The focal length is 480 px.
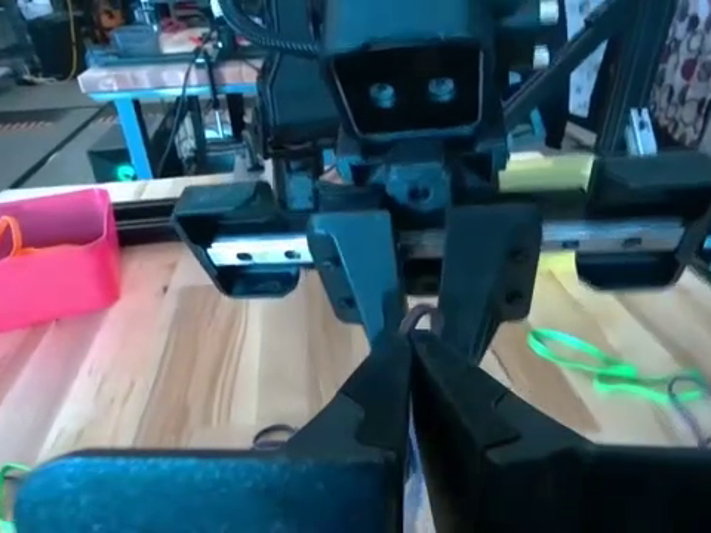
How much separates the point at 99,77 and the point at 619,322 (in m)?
1.481

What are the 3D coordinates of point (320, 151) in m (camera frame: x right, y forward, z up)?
(-0.035, 0.496, 0.118)

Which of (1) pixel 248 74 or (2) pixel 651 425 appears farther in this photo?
(1) pixel 248 74

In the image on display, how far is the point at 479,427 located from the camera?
6.2 centimetres

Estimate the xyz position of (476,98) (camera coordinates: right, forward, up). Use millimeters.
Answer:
(37, 147, 52)

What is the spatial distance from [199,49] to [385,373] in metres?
1.639

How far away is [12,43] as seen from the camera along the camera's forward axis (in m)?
4.699

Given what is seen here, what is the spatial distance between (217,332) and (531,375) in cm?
24.7

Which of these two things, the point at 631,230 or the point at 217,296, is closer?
the point at 631,230

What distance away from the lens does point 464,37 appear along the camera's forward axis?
0.126 metres

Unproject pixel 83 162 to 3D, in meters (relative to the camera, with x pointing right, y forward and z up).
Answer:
(-1.758, 3.144, 0.677)

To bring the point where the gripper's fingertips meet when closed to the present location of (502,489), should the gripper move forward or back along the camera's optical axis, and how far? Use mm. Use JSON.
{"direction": "back", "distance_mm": 57}

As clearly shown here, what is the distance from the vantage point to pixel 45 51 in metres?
4.741

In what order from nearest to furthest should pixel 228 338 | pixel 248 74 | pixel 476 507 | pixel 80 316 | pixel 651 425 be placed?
pixel 476 507 → pixel 651 425 → pixel 228 338 → pixel 80 316 → pixel 248 74

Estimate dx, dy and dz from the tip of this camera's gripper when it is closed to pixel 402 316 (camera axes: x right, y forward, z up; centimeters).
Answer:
(0.1, 4.0, 0.5)

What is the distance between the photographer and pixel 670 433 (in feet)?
0.966

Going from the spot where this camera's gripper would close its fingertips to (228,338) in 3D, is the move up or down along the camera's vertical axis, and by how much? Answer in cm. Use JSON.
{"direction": "down", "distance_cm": 3.8}

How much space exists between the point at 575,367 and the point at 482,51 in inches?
11.17

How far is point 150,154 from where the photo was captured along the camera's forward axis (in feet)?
5.070

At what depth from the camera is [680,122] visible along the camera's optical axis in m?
2.385

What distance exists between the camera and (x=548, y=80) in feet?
1.587

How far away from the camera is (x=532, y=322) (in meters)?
0.392

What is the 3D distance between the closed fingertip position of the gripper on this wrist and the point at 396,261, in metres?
0.049

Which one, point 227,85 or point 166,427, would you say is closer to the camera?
point 166,427

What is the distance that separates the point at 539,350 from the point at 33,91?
578.9 centimetres

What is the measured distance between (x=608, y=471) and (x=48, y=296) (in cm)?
45.6

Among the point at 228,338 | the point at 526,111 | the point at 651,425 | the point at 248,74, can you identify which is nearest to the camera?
the point at 651,425
